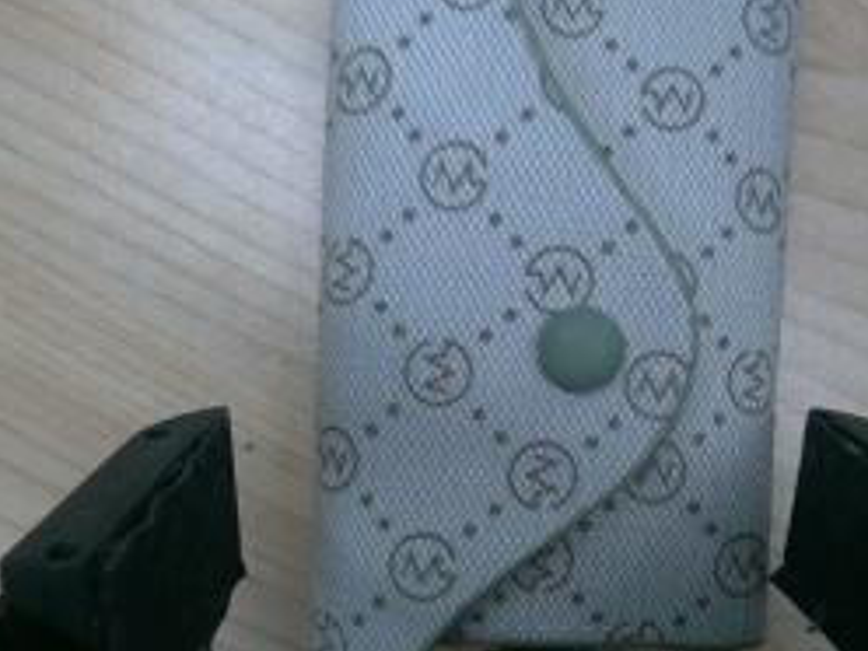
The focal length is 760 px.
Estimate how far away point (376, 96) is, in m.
0.096
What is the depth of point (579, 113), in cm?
9.4
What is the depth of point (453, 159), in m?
0.094
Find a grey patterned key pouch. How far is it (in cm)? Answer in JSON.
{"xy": [565, 113], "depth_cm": 9.3}
